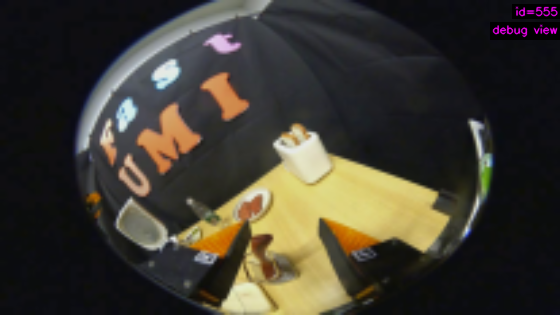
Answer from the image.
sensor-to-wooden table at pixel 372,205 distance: 27.1 cm
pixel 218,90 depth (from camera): 58.8 cm
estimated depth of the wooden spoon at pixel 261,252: 14.6 cm
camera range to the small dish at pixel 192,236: 55.3 cm
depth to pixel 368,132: 68.2 cm
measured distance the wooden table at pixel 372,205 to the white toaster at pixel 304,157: 24.4 cm
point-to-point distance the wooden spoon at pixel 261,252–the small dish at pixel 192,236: 71.4 cm
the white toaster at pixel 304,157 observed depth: 40.7 cm
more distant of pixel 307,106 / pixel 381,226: pixel 307,106
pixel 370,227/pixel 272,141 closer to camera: pixel 370,227
